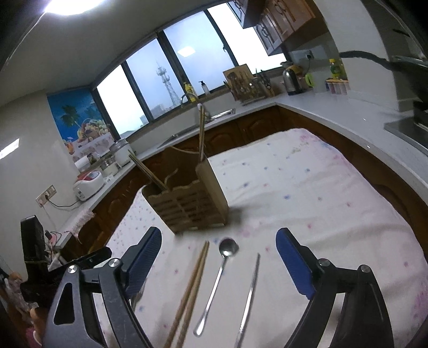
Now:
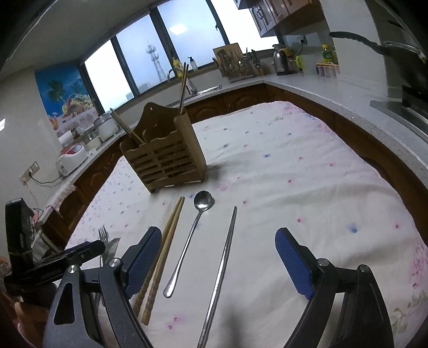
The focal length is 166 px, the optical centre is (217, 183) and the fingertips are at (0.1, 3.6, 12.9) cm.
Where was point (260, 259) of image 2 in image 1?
[281, 303]
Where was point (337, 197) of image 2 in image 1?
[354, 240]
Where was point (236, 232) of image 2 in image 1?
[260, 278]
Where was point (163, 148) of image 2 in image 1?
[186, 195]
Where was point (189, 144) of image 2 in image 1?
[211, 192]
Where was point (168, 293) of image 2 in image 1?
[197, 332]
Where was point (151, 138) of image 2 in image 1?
[173, 185]
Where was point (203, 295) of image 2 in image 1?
[230, 335]
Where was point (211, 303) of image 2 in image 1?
[237, 341]
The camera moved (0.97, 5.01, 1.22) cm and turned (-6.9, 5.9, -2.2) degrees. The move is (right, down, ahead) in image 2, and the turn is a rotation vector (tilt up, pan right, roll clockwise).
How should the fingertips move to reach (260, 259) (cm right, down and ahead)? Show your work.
In image 1: (281, 303)
Lens distortion: too large to triangulate
Estimated depth ~ 17.4 cm
Right of the camera ~ 5.0 cm
Down from the camera ~ 8.9 cm
From the fingertips = (right, down, depth) - fingertips = (5.0, 8.9, 17.4) - (0.1, 3.6, 12.9) = (4.9, 5.3, 4.5) cm
Is that point where the fingertips would close? no
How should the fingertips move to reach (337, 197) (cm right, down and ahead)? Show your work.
In image 1: (354, 240)
Lens distortion: too large to triangulate
Estimated depth ~ 19.0 cm
Right of the camera ~ 17.2 cm
Down from the camera ~ 2.0 cm
From the fingertips = (right, down, depth) - fingertips = (17.2, 2.0, 19.0) - (0.1, 3.6, 12.9) = (17.1, -1.6, 6.1) cm
Is that point where the fingertips would close? no
